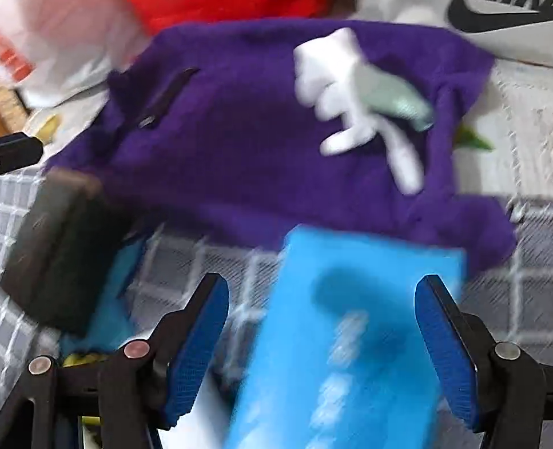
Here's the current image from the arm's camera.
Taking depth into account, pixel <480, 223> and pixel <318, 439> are fifteen centimetres apart.
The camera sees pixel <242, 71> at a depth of thirty-three centimetres.
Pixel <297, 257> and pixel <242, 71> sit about twenty-four centimetres from each other.
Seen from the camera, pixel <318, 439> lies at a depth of thirteen centimetres.
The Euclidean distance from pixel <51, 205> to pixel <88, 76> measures twenty-four centimetres.
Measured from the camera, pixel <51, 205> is twenty-four centimetres away.
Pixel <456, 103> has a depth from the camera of twenty-one centimetres.
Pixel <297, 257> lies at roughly seventeen centimetres from the camera.
